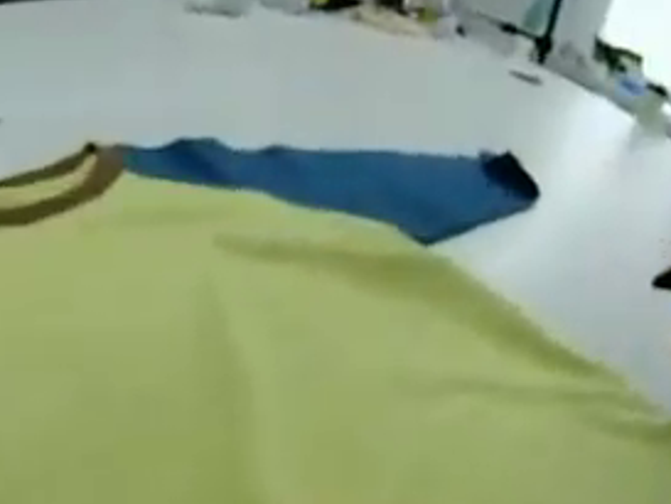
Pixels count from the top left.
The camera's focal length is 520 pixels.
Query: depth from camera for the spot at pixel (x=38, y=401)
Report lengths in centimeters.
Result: 16.4 cm
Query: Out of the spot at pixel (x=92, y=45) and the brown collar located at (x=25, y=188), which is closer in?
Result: the brown collar located at (x=25, y=188)
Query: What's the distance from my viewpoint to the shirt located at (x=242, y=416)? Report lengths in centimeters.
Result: 19.3 cm
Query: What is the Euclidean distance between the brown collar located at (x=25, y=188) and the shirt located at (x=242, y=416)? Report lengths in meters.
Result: 0.199 m
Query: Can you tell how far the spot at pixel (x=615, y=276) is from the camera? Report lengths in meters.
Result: 0.413 m
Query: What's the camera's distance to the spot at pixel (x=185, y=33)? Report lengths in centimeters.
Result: 72.3 cm
